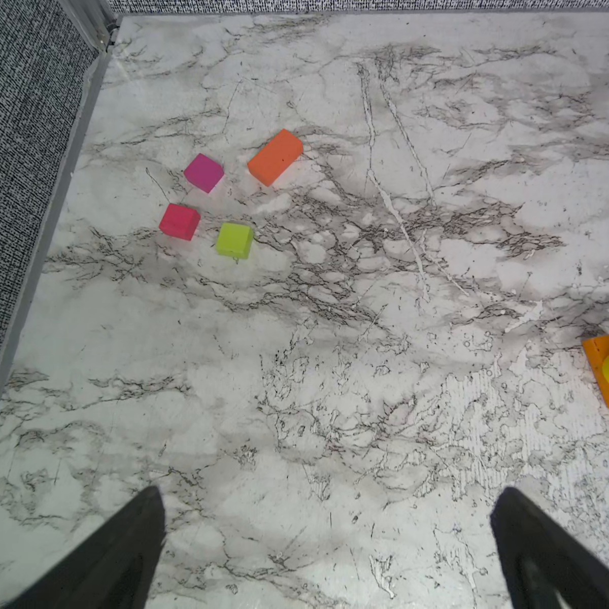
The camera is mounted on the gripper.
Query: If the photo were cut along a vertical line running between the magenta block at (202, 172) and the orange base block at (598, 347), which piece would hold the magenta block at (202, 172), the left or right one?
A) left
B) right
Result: A
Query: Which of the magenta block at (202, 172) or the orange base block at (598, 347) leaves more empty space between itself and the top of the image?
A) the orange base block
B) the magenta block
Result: A
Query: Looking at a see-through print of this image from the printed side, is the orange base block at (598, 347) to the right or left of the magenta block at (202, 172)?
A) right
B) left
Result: A
